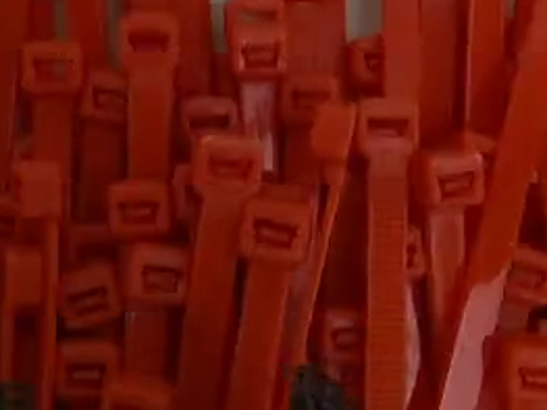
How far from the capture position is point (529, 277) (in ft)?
0.420

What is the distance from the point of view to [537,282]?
12.8 centimetres

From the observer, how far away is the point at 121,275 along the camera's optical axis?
0.117 metres

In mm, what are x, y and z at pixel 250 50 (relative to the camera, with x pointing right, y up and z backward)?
(-4, 23, -122)

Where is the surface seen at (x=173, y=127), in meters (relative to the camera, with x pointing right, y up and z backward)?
(-0.015, 0.012, -0.124)

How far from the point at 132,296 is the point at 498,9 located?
7.1 cm

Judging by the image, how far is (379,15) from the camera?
0.445ft

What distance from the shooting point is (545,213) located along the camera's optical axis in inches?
5.04

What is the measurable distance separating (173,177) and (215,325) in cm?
2.2

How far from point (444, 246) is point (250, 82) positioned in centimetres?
3.7

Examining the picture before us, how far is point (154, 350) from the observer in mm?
118

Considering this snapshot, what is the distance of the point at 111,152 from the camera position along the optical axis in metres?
0.123

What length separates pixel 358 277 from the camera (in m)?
0.125

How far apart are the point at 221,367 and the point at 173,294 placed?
0.012 meters
